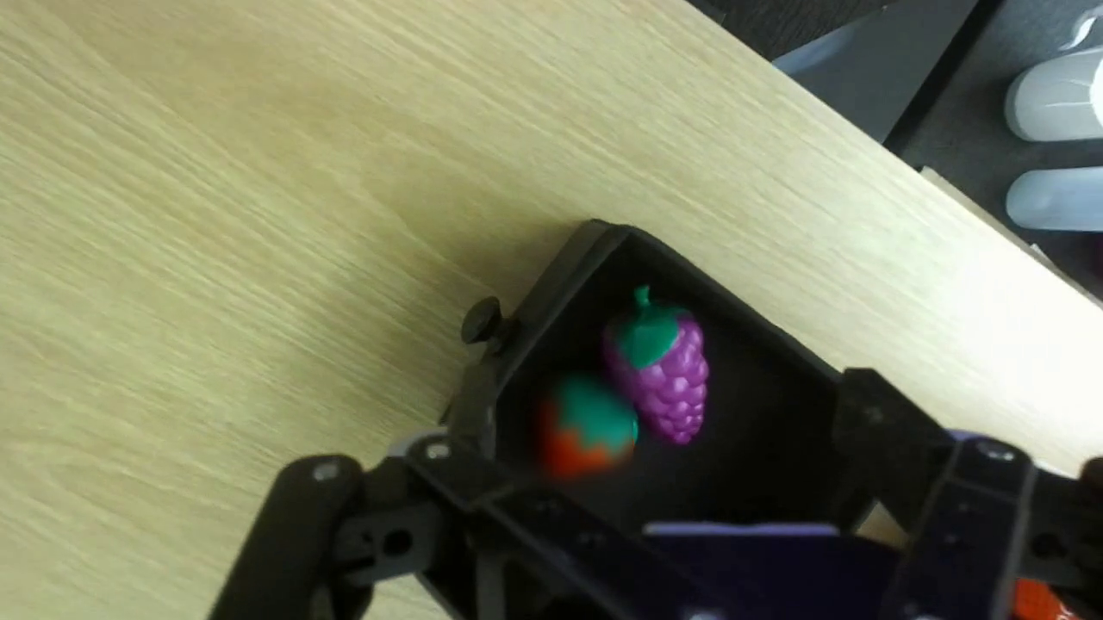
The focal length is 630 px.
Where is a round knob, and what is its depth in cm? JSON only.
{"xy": [484, 315], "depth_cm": 26.4}
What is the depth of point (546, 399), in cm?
27.8
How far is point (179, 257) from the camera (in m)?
0.287
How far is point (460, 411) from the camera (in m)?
0.132
